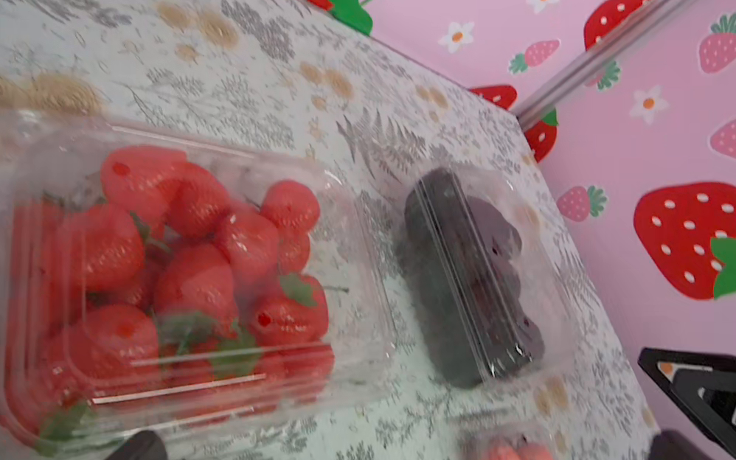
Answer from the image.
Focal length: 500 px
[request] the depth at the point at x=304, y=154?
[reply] 45.9 cm.
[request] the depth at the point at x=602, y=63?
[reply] 83.5 cm.
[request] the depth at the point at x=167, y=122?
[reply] 37.6 cm.
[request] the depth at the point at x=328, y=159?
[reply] 47.9 cm.
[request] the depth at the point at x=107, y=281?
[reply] 23.5 cm.
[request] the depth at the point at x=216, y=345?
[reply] 25.6 cm.
